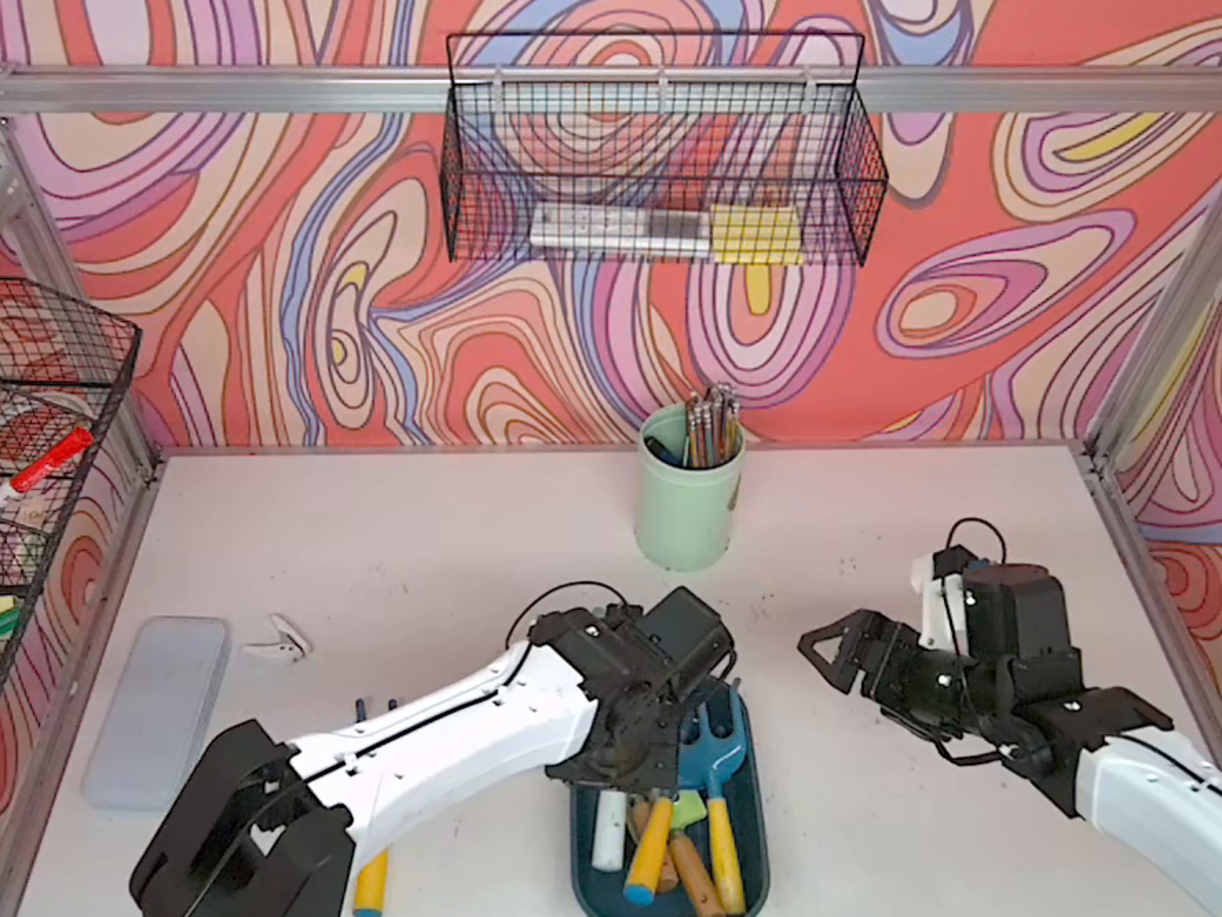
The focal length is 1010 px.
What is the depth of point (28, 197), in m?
0.977
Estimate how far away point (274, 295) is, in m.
1.104
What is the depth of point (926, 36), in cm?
90.7
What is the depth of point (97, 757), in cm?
95.5
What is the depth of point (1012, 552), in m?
1.124
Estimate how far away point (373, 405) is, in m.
1.218
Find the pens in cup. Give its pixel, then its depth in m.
(710, 428), 1.029 m
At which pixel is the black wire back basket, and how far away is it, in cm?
(666, 146), 98.9 cm
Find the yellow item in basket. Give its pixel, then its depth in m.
(772, 225), 0.926 m
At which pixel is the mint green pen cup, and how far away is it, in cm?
(690, 456), 106.0 cm
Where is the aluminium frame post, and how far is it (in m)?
(1219, 263), 1.049 m
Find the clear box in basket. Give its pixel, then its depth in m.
(592, 233), 0.838 m
